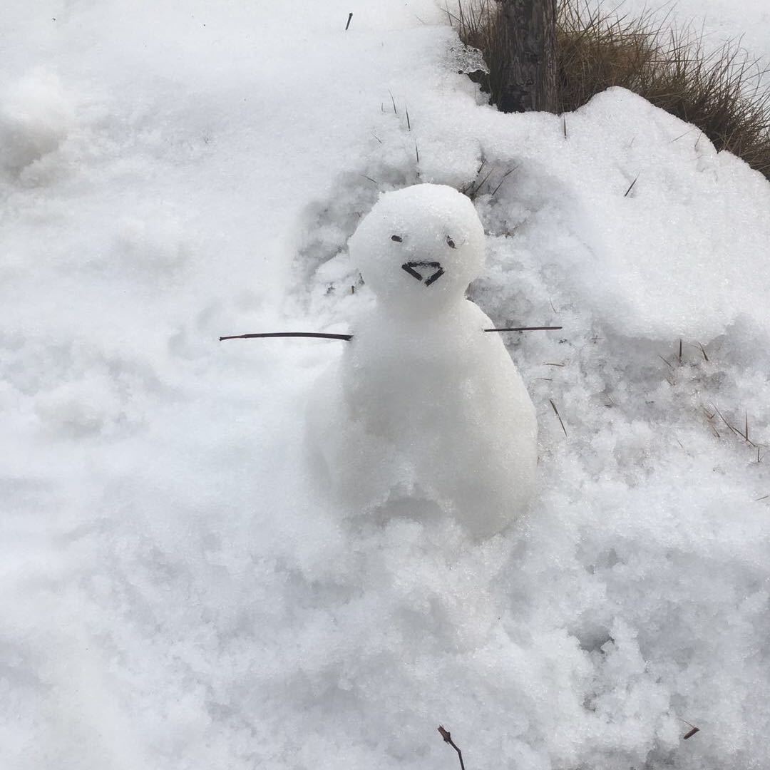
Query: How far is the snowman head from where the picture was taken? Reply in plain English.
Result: About 69.3 centimetres from the camera.
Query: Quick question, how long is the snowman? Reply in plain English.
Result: Probably 25.9 centimetres.
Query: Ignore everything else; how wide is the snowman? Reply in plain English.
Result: It's about 16.0 centimetres across.
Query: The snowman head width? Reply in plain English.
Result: roughly 9.3 centimetres
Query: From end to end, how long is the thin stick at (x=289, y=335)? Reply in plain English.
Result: About 10.2 centimetres.
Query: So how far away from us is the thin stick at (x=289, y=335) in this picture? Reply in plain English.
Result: Estimated at 76.1 centimetres.
